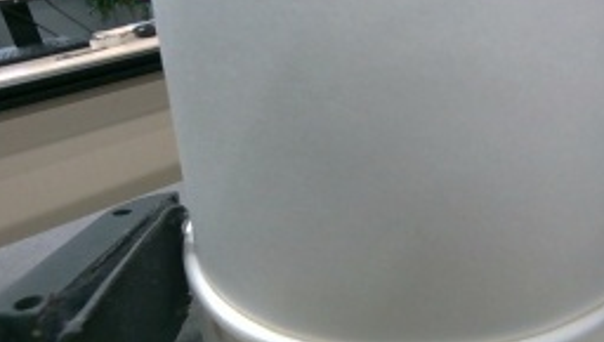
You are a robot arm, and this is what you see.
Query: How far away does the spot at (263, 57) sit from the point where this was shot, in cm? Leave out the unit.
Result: 4.9
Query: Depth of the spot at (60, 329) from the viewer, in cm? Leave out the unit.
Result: 6.5
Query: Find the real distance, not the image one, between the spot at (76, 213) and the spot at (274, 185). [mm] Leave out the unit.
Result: 1451
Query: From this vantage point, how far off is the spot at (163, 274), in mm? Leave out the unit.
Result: 89
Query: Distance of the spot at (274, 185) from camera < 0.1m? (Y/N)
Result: Y
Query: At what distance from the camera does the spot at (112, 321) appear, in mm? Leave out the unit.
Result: 74
